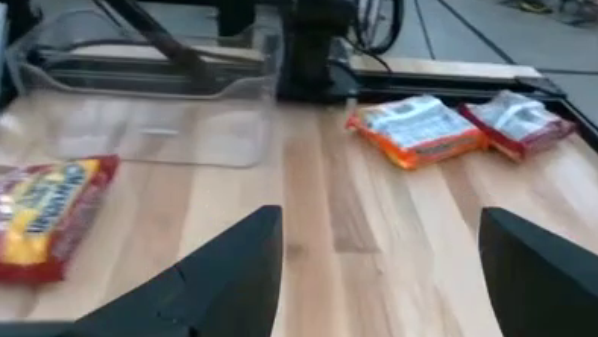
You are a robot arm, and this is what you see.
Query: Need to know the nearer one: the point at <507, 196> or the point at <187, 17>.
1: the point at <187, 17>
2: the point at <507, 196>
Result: 2
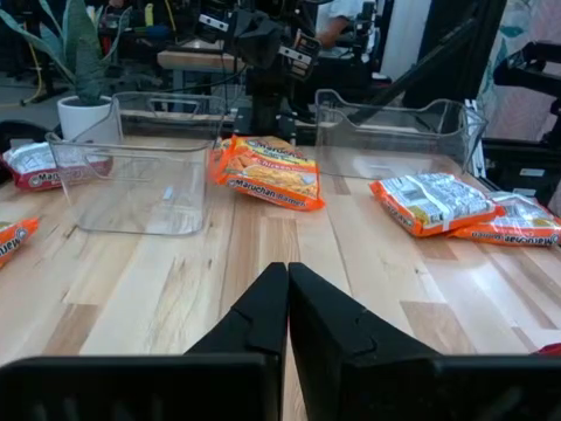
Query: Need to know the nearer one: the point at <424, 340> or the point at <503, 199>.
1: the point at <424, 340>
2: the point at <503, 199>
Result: 1
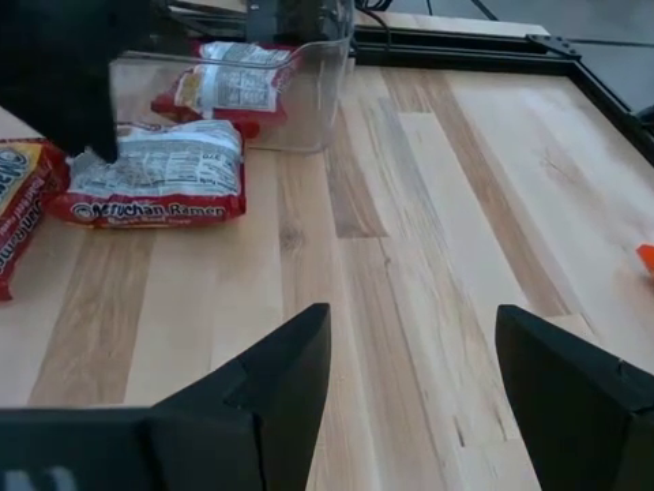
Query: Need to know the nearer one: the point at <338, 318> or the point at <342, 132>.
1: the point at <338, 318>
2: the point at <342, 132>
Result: 1
